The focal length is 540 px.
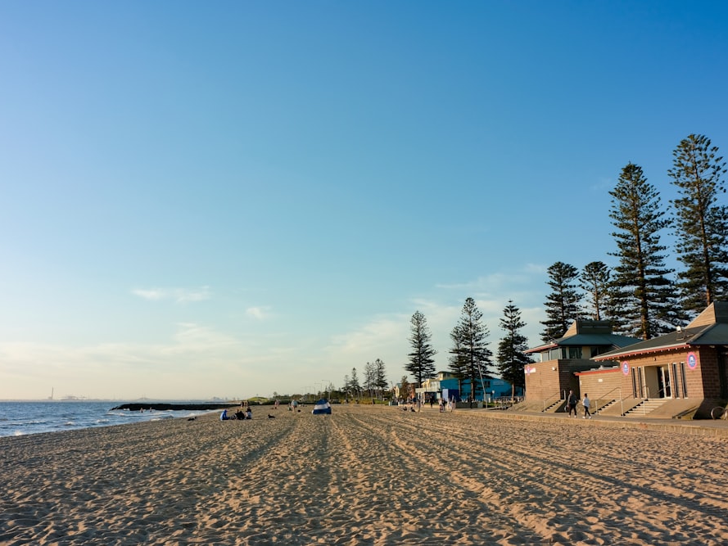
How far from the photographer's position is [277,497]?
27.3 ft

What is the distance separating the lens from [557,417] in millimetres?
25581

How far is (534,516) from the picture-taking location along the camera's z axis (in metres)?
6.64

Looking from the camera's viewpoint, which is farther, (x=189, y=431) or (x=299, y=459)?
(x=189, y=431)

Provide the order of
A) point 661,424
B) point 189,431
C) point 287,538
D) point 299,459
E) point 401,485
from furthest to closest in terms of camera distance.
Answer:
point 189,431 → point 661,424 → point 299,459 → point 401,485 → point 287,538

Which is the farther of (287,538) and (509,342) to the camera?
(509,342)

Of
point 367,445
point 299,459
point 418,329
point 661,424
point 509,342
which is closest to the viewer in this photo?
point 299,459

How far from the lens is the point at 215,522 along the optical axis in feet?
22.3

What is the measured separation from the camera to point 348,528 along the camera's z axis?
21.0ft

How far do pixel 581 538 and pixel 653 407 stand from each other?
856 inches

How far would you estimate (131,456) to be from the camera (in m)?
14.5

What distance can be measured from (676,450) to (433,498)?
25.4 feet

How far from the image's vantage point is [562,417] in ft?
86.4

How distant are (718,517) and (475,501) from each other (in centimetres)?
288

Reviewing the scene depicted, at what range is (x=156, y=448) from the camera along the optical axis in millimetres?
16563

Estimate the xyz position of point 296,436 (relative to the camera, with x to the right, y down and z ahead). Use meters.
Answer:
(-2.47, 6.04, 20.04)

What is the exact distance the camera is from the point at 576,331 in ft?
126

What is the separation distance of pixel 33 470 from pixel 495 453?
10.4 meters

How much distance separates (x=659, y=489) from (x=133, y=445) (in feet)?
51.4

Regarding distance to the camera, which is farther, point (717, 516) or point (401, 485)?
point (401, 485)

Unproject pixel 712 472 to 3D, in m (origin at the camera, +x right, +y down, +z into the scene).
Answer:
(5.92, 3.39, 9.25)

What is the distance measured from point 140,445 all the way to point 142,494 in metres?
10.0

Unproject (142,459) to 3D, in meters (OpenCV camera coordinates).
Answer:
(-5.54, 4.68, 13.63)
